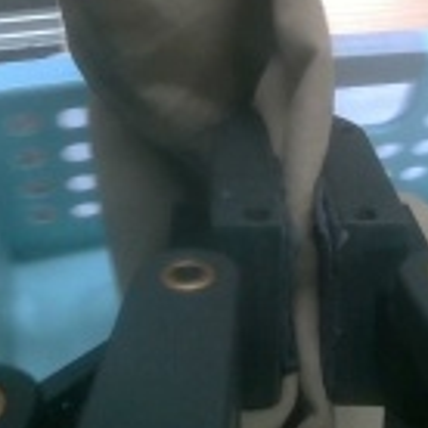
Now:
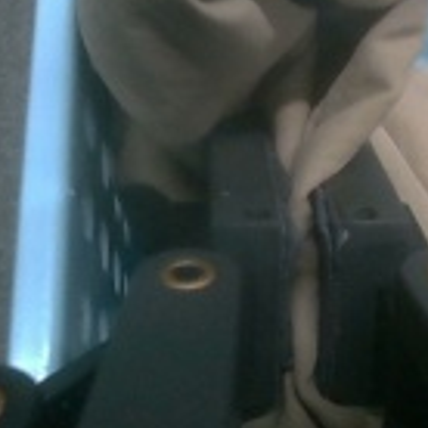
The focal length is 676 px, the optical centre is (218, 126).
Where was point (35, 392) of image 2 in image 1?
on the gripper
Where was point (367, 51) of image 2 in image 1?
moved
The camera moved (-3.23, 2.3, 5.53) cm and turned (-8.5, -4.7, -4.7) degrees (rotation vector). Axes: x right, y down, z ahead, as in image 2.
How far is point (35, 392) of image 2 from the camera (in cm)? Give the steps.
Match in image 1: it moves with the camera, so can't triangulate
Estimated depth ≈ 6.0 cm
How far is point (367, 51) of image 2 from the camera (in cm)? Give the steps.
Match in image 1: it moved, so can't triangulate
Estimated depth ≈ 9.0 cm
